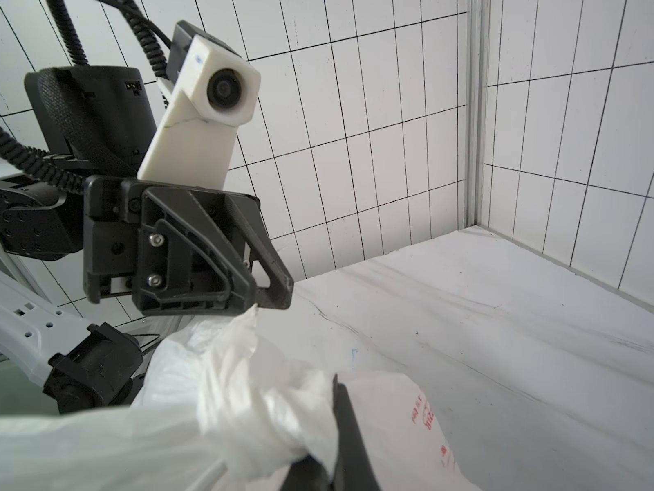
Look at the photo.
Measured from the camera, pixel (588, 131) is 0.43 m away.
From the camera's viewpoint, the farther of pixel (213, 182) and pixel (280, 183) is pixel (280, 183).
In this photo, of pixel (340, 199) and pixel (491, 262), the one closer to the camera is pixel (491, 262).
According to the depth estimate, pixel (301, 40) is 0.52 m from the camera.
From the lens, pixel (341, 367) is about 0.42 m away.
